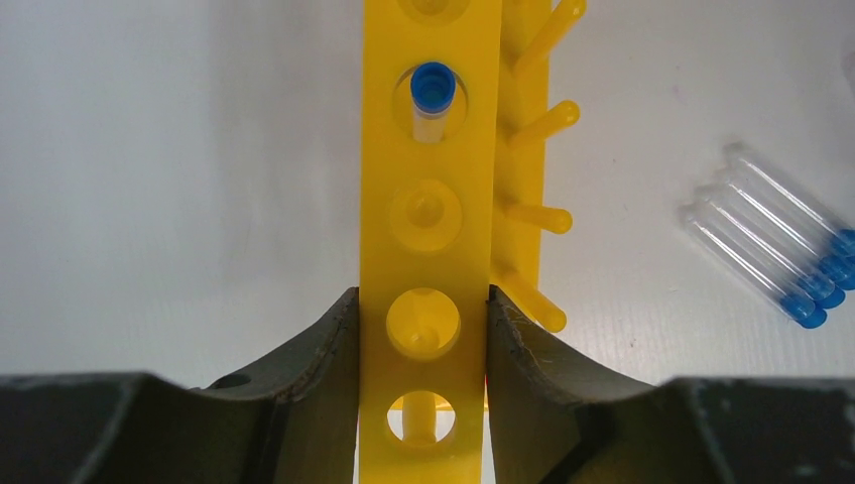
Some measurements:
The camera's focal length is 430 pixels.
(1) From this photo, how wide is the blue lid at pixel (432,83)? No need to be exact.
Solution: 1 cm
